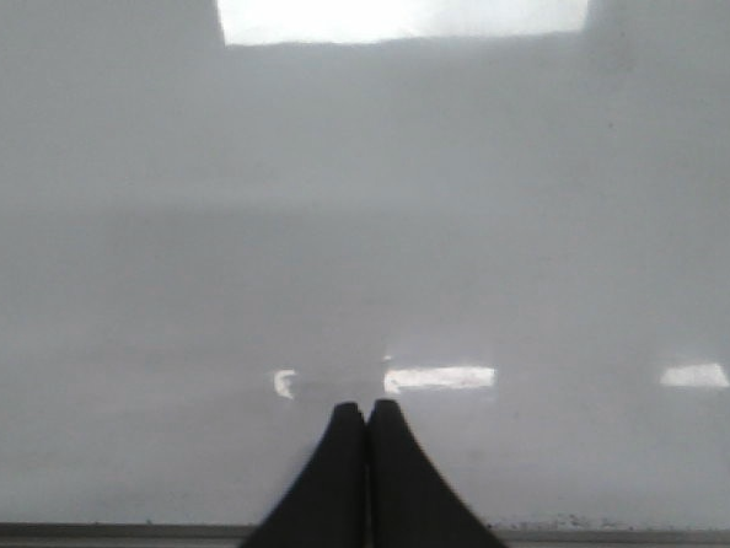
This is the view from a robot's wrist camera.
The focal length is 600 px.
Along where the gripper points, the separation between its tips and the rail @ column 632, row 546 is 1.7 cm.
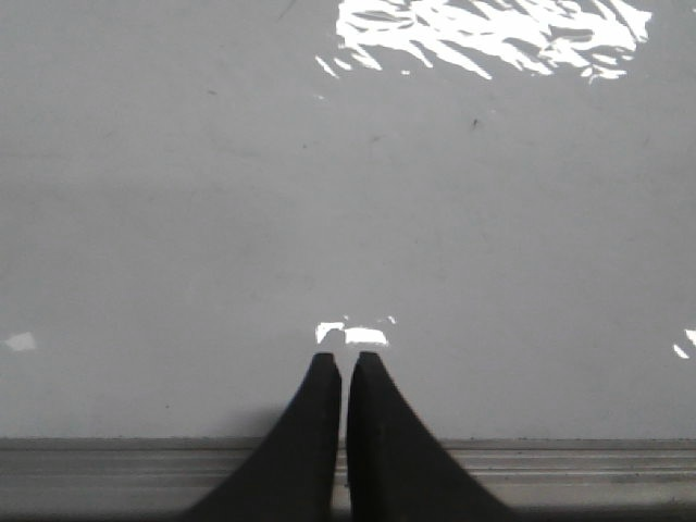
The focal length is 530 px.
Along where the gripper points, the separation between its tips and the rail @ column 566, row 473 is 1.8 cm.
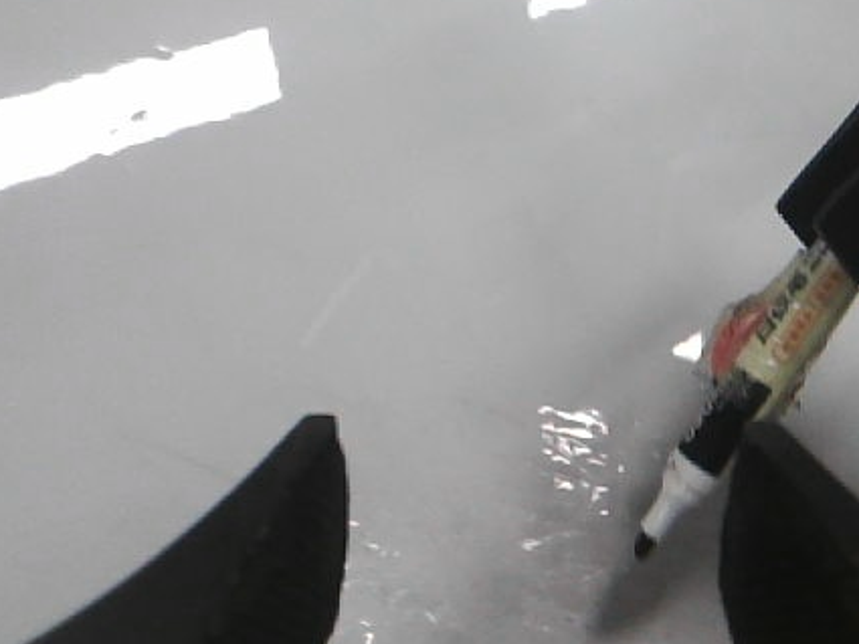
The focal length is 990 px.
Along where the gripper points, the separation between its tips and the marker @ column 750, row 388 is 12.8 cm.
